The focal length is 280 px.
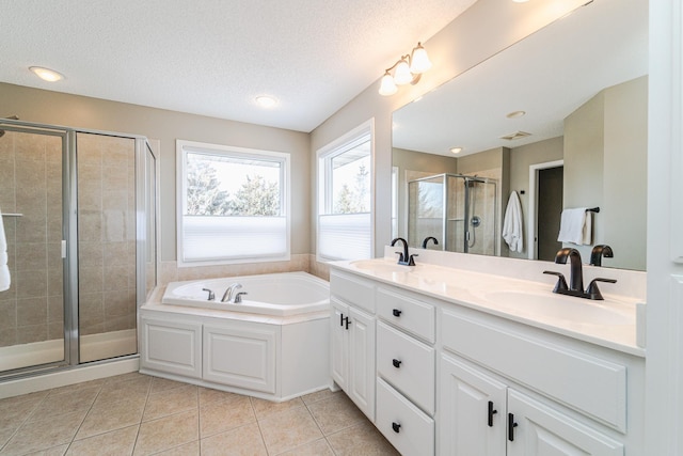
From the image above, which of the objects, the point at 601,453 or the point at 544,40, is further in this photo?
the point at 544,40

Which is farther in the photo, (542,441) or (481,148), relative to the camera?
(481,148)

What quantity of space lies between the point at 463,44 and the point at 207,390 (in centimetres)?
279

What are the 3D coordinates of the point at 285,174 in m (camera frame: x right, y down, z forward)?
(-0.68, -0.65, 3.39)

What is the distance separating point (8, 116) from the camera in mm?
2309

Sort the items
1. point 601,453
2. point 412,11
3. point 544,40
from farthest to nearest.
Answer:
point 412,11 > point 544,40 > point 601,453

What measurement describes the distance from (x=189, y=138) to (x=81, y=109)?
0.86m

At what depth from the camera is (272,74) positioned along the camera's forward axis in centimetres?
217

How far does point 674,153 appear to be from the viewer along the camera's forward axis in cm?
56

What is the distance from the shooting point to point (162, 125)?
2822 millimetres

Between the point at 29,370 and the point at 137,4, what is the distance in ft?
8.42

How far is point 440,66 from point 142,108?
2.76 m

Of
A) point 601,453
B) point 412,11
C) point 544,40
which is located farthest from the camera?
point 412,11

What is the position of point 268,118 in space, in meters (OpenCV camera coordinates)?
(-0.79, -1.19, 3.03)

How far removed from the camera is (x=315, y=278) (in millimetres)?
3094

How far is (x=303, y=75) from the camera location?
218 centimetres

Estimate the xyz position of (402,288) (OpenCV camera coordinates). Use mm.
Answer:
(281, 279, 1281)

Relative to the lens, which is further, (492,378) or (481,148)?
(481,148)

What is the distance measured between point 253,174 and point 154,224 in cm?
114

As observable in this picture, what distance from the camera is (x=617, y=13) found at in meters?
1.02

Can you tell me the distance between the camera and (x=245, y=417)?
1746 mm

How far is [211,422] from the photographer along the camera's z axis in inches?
66.8

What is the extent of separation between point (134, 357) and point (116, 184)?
1.53 m
